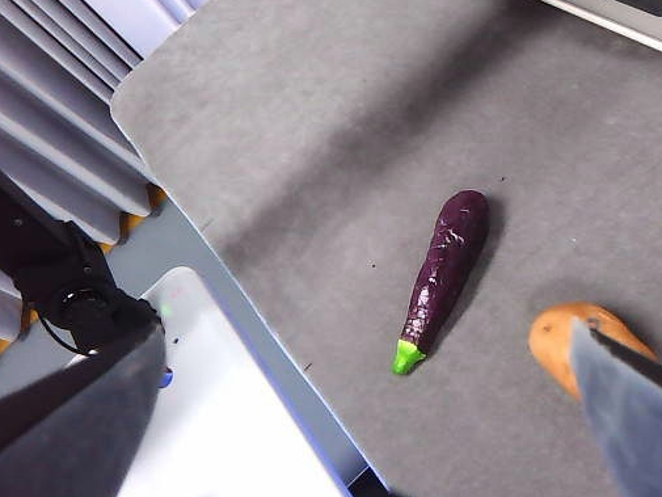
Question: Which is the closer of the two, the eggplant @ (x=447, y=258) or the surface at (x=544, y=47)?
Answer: The eggplant @ (x=447, y=258)

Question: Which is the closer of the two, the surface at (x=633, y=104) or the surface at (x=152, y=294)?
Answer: The surface at (x=633, y=104)

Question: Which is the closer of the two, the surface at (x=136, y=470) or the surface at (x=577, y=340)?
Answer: The surface at (x=577, y=340)

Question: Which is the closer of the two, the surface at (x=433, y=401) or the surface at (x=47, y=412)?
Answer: The surface at (x=47, y=412)

